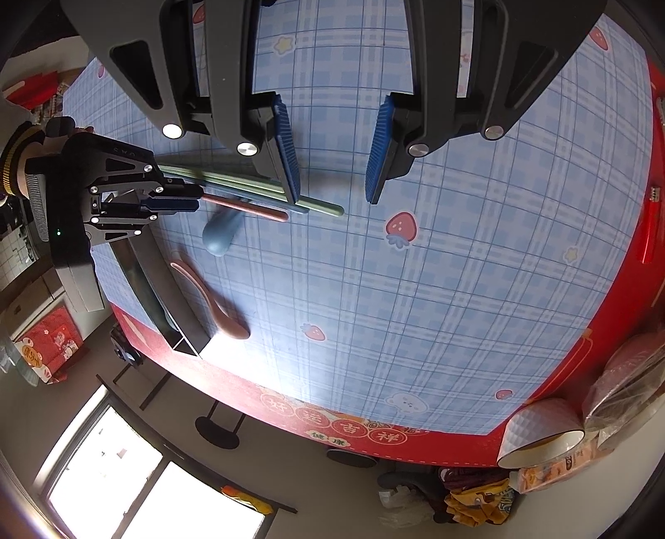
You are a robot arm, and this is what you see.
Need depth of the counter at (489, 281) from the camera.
The depth is 19.0 centimeters.
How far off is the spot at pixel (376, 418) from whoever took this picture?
About 35.4 centimeters from the camera.
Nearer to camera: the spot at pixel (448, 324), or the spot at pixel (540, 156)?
Going with the spot at pixel (540, 156).
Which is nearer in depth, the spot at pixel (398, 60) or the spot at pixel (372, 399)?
That's the spot at pixel (398, 60).
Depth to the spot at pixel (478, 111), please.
Maybe 6.1 centimeters.
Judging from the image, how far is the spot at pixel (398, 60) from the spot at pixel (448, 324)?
Estimated: 22.9 centimeters.
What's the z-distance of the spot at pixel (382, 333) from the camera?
The spot at pixel (382, 333) sits about 25.4 centimeters away.
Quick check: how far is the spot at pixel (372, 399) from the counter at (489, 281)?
About 23.7 centimeters, straight-line.
